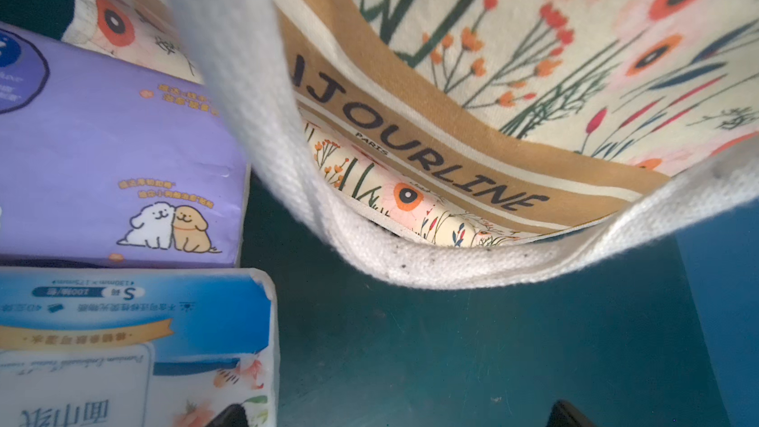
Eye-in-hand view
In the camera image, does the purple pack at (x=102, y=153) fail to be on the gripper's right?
yes
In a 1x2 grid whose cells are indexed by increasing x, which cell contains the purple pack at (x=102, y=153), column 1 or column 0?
column 0
